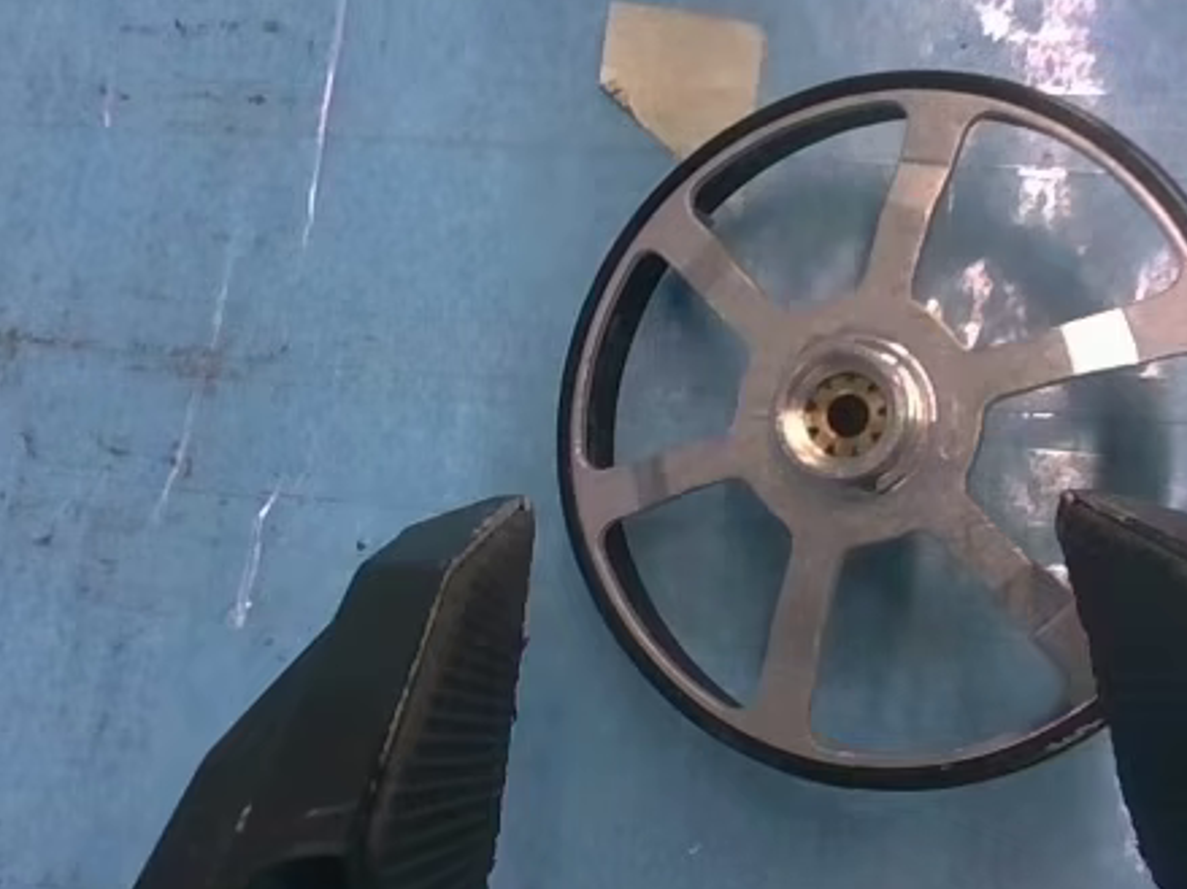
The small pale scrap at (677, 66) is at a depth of 0.16 m.
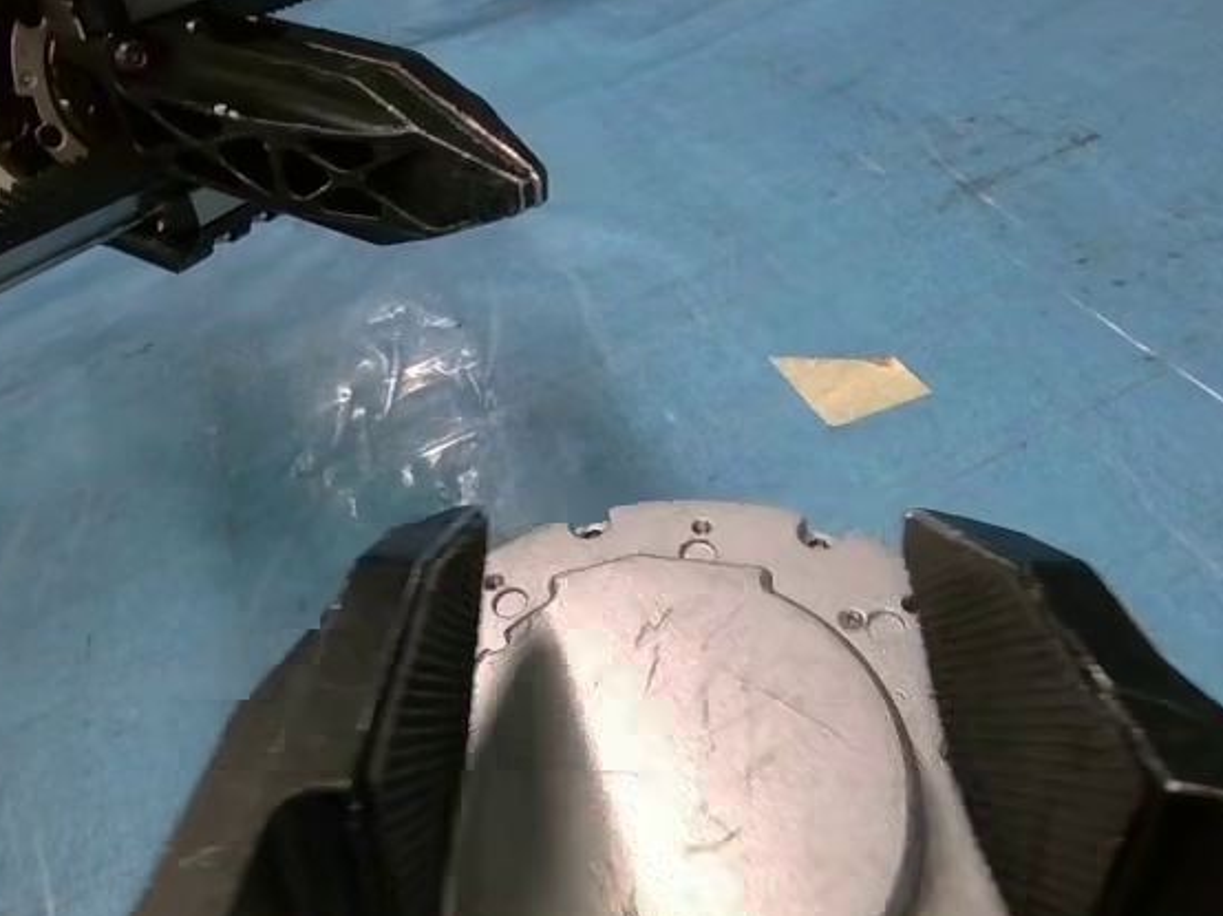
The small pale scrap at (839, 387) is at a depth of 0.20 m.
